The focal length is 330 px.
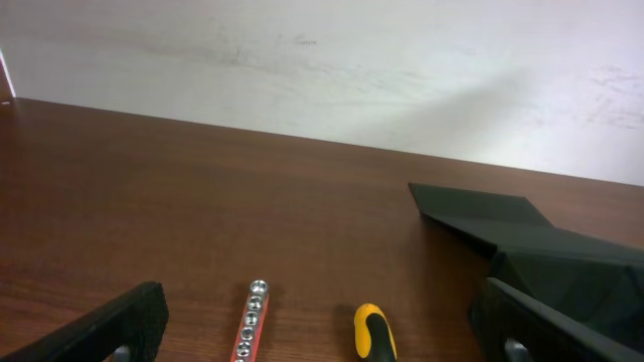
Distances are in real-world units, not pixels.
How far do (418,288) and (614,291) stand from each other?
0.18 metres

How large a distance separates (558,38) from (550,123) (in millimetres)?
151

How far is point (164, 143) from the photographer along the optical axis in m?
0.52

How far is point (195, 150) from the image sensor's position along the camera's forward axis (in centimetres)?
51.9

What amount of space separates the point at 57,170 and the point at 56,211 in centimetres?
9.4

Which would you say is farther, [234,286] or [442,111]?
[442,111]

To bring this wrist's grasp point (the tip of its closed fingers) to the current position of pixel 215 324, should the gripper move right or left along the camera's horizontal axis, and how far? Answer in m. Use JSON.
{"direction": "left", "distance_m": 0.087}

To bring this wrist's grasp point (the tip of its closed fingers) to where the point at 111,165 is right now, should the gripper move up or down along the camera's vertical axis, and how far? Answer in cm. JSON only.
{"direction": "up", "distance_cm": 5.6}

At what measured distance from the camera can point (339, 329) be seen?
279 mm

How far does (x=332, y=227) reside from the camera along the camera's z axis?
1.314ft

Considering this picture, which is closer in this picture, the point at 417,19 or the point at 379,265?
the point at 379,265

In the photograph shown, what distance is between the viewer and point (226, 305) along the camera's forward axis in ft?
0.93

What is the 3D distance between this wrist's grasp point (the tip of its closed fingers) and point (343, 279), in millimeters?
245

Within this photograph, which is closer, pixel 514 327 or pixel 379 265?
pixel 514 327

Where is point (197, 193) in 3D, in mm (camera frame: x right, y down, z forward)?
(-161, 15, 417)

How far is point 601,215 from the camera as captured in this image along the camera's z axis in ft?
1.76

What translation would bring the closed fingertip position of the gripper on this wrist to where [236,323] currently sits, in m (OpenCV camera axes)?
(-0.070, 0.083, 0.174)

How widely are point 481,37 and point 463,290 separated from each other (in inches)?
16.64

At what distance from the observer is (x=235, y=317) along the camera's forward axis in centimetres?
27.3

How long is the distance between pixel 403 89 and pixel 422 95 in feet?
0.12

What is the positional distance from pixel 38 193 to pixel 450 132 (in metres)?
0.63

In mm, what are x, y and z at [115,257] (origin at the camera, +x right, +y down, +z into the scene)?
(-198, 72, 308)

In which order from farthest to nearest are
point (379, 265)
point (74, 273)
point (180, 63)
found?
point (180, 63) → point (379, 265) → point (74, 273)

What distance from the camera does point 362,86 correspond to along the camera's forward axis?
583mm

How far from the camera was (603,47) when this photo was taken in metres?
0.55

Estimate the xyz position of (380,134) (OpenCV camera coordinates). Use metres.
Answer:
(0.110, -0.091, 0.628)

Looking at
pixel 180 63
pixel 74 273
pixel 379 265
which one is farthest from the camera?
pixel 180 63
